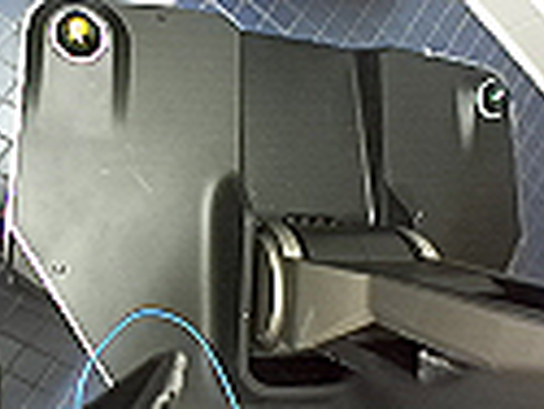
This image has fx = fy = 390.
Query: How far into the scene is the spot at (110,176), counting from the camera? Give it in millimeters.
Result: 381 mm
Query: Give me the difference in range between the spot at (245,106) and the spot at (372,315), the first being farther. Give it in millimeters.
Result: 226 mm
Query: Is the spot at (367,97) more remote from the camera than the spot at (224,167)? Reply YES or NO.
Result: YES
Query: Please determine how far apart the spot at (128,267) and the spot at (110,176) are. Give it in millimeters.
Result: 94 mm
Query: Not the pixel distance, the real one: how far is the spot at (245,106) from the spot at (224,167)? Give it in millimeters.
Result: 105 mm
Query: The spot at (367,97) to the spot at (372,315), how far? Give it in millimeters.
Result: 360 mm
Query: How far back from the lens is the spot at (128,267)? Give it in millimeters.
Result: 374 mm
